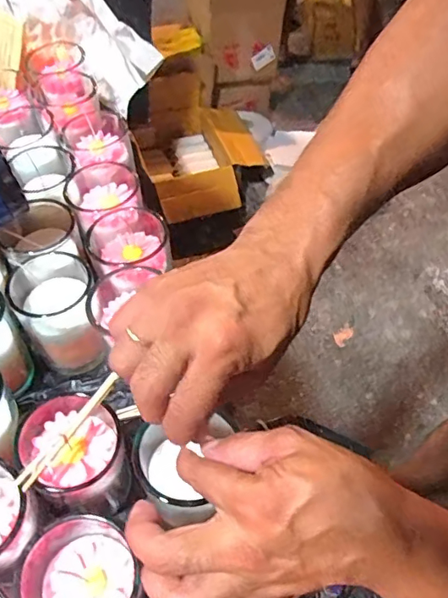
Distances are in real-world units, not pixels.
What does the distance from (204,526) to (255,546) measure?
1.21 inches

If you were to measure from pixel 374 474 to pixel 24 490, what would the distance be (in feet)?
0.69

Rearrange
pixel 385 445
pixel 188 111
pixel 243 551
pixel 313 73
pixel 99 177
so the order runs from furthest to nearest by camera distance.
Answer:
1. pixel 313 73
2. pixel 188 111
3. pixel 385 445
4. pixel 99 177
5. pixel 243 551

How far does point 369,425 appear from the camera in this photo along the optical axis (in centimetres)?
120.9

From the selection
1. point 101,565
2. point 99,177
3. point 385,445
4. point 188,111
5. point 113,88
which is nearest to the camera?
point 101,565

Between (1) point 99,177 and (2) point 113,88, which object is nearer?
(1) point 99,177

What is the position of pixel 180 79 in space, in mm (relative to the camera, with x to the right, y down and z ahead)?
(-138, -659, 1637)

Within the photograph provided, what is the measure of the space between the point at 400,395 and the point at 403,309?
26.9 cm

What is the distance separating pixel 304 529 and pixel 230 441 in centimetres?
7.9

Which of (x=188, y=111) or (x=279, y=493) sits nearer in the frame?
(x=279, y=493)

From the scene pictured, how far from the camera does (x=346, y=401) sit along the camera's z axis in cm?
125.1

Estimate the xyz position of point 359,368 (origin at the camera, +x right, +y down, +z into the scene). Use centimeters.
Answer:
(35.6, 18.9, 130.8)

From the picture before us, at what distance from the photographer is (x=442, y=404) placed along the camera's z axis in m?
1.24

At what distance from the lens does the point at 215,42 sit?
1.64 metres

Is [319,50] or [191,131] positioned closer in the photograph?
[191,131]

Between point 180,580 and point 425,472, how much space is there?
815mm

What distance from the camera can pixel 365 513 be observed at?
9.34 inches

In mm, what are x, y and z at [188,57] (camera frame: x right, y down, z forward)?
(-111, -714, 1622)

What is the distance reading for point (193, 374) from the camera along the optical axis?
0.856 feet

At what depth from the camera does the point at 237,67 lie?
5.776 feet

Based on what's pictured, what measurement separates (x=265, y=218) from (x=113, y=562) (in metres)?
0.24

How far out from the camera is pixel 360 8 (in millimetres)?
2037

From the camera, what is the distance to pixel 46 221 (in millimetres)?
496
